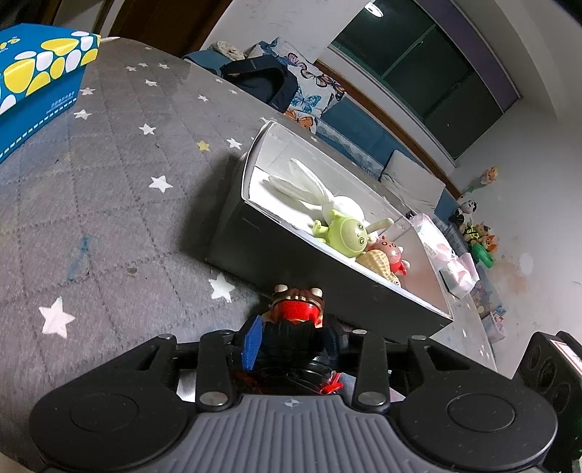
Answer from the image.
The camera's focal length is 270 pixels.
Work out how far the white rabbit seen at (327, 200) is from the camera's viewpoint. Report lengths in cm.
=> That's 32.5 cm.
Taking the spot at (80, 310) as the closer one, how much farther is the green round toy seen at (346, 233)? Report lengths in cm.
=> I'd say 16.7 cm.
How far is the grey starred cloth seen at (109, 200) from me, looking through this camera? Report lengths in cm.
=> 18.4 cm.
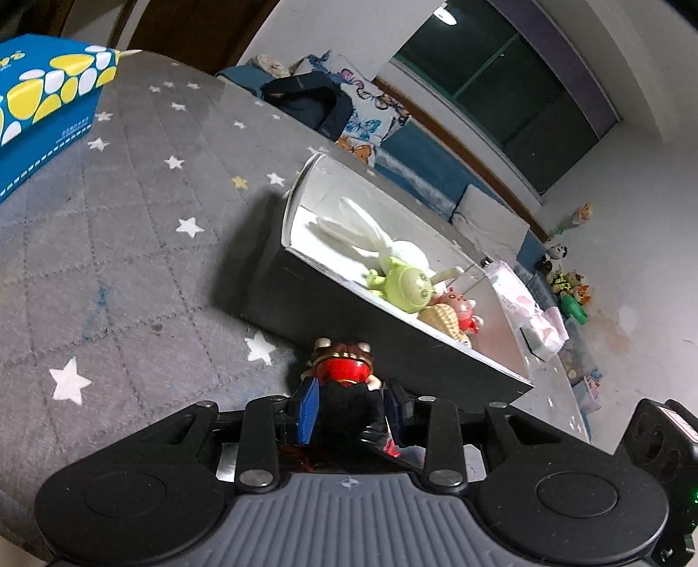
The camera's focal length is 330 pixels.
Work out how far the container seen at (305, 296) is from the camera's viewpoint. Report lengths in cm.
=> That's 20.0 cm.
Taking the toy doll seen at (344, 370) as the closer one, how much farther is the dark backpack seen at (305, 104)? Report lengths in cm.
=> I'd say 95.5 cm.
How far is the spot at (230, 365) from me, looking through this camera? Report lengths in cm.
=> 19.3 cm.
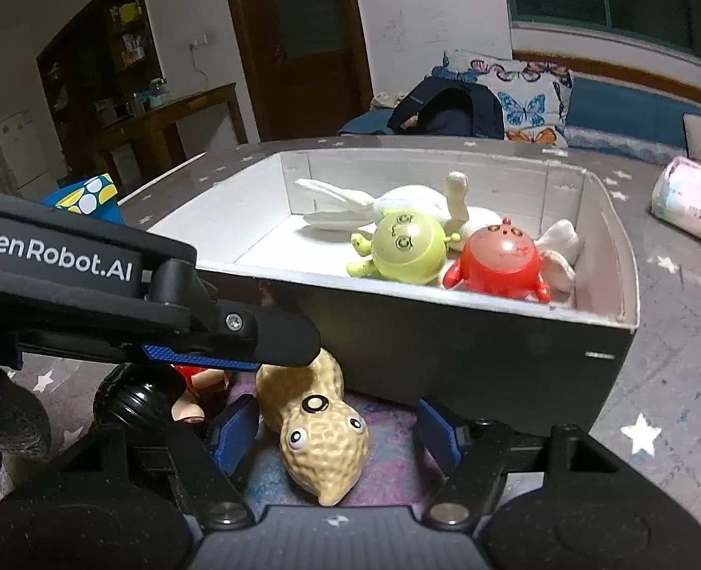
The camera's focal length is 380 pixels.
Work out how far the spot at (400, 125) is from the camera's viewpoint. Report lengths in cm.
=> That's 123.7 cm.
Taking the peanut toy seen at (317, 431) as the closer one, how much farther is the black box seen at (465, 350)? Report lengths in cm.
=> I'd say 2.1 cm.
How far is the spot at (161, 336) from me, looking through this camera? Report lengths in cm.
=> 8.7 cm.
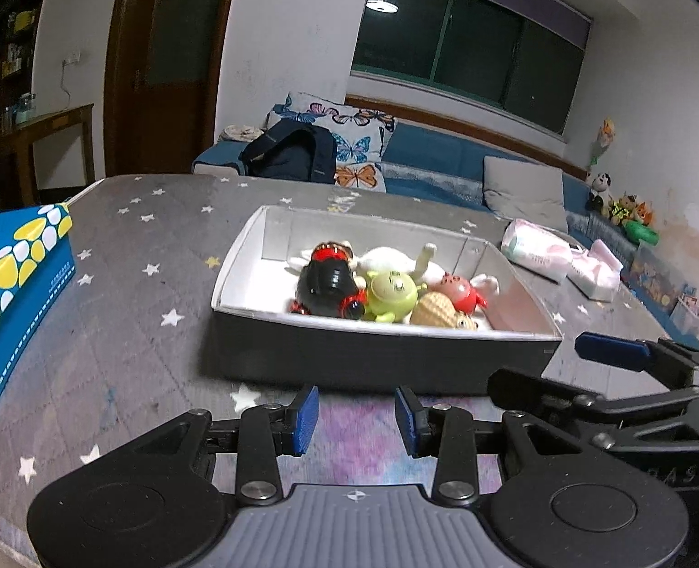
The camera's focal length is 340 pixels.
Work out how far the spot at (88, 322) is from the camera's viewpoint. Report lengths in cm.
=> That's 26.4 cm.
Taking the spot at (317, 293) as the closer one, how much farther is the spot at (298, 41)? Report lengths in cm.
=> I'd say 132.0 cm.
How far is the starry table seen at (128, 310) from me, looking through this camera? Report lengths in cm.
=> 29.0 cm.
